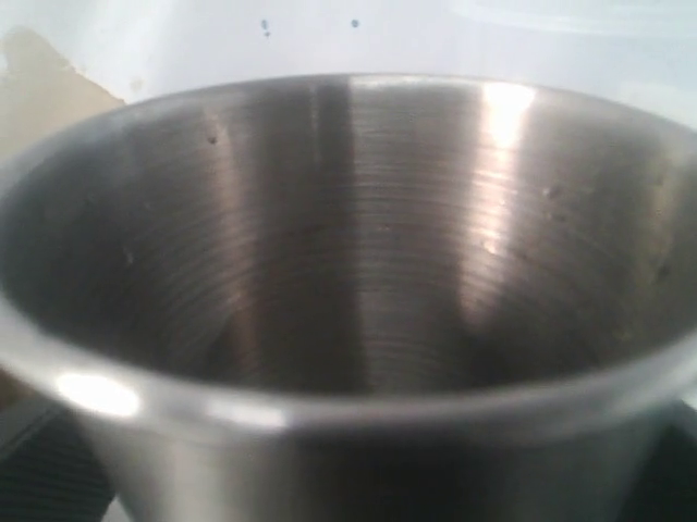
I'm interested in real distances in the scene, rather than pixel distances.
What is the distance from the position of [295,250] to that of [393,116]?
3.6cm

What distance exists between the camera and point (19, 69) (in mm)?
352

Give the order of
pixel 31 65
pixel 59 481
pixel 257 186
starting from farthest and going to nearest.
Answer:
1. pixel 31 65
2. pixel 257 186
3. pixel 59 481

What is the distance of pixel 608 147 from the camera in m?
0.087

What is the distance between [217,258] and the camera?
0.108 m

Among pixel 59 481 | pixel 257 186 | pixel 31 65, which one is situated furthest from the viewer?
pixel 31 65

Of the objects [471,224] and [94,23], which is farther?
[94,23]

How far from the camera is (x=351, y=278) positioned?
0.126 m

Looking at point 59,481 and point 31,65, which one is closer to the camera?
point 59,481

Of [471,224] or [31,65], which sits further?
[31,65]

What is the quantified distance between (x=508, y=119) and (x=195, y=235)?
63mm

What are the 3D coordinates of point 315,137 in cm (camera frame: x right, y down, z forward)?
(-0.7, -2.1, 11.2)

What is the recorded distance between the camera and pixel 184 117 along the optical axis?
95 millimetres

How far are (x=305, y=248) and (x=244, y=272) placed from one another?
1.5cm

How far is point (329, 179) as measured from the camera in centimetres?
11.6

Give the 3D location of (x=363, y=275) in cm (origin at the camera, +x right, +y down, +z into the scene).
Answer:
(0.4, 0.9, 12.5)

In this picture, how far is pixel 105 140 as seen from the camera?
0.266 feet

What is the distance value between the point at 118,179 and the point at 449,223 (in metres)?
0.065

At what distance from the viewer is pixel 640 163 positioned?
0.267ft

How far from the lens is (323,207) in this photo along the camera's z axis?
0.118 metres

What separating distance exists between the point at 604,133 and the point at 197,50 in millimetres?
358

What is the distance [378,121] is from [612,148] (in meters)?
0.044

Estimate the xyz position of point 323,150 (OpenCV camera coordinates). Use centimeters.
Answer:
(-0.5, -1.8, 11.3)
